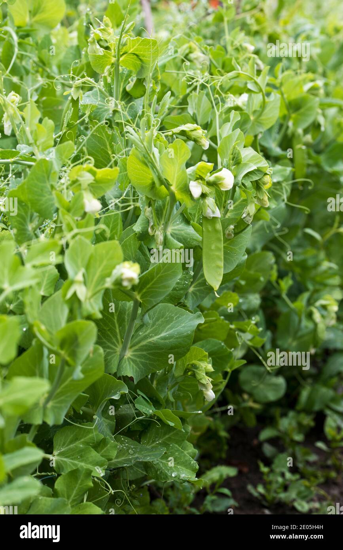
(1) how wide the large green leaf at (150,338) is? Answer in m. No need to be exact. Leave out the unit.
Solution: 0.06
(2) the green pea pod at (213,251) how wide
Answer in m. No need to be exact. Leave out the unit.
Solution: 0.02
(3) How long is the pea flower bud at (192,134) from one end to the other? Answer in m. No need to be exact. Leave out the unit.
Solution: 0.03
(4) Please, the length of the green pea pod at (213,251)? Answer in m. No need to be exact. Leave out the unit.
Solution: 0.06
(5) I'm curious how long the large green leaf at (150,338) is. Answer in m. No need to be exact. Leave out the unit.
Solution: 0.09
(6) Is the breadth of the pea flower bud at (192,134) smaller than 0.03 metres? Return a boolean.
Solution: True
